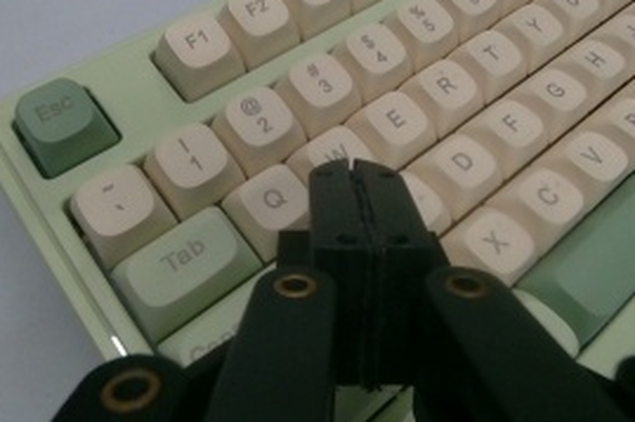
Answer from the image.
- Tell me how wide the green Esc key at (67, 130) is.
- 0.7 inches
